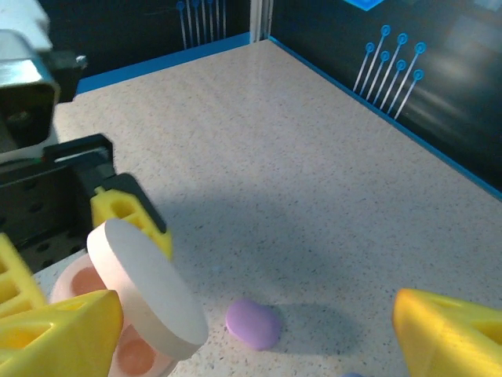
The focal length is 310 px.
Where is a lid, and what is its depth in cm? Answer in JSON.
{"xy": [145, 291], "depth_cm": 10.0}
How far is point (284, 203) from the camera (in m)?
0.448
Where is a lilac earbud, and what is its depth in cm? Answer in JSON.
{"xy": [252, 322], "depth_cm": 31.6}
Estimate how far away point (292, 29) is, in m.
0.732
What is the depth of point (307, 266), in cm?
38.7
